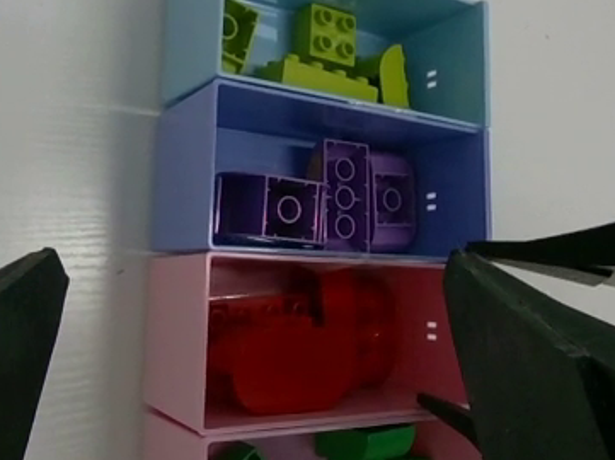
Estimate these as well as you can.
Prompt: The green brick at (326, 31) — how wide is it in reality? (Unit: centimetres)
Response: about 3.7 centimetres

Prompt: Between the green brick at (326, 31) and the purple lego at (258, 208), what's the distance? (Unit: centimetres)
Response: about 12.2 centimetres

